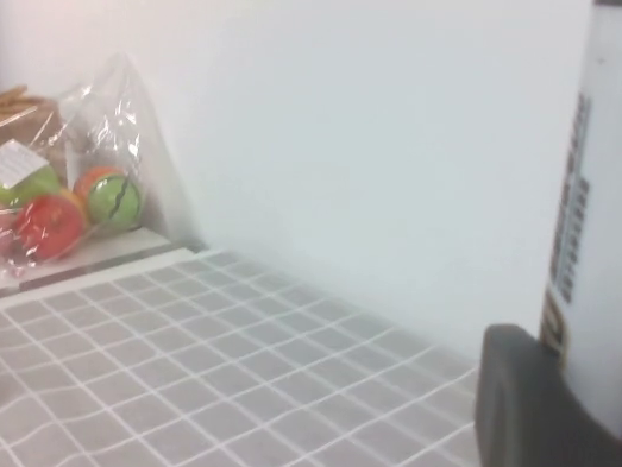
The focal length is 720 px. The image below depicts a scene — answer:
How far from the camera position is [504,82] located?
553 millimetres

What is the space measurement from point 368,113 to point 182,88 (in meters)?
0.303

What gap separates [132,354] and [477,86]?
1.245 ft

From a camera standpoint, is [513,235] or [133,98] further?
[133,98]

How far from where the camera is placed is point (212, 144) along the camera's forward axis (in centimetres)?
86.1

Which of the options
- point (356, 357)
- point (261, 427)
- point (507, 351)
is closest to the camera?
point (507, 351)

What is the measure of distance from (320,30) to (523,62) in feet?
0.714

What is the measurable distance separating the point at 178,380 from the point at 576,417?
0.563 m

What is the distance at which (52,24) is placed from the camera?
3.563ft

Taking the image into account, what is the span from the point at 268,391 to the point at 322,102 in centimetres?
28.7

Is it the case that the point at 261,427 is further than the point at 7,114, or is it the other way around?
the point at 7,114

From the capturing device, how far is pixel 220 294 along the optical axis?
0.788 metres

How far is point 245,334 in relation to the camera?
693 millimetres

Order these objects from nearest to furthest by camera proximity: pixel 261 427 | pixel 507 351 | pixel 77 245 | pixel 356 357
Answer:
pixel 507 351 < pixel 261 427 < pixel 356 357 < pixel 77 245

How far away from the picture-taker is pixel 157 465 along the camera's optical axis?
0.497m

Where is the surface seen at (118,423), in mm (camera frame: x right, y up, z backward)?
(-147, -145, -546)

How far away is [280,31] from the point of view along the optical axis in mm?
725

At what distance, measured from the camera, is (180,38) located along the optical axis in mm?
856

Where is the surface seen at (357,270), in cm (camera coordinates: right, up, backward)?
(4.7, -3.8, -73.1)

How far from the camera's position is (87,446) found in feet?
1.700

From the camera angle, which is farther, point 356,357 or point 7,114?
point 7,114

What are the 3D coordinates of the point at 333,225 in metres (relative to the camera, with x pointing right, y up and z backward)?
(0.023, 0.009, -0.742)

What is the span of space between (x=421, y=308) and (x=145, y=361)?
0.258 metres
